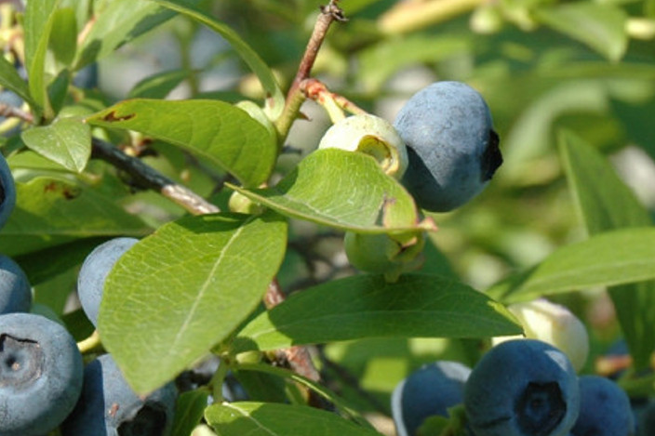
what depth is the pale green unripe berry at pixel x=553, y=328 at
249 millimeters
